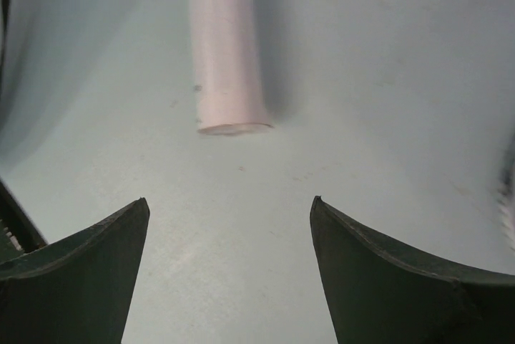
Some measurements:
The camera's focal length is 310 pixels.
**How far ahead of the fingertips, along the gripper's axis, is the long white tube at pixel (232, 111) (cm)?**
approximately 12.7 cm

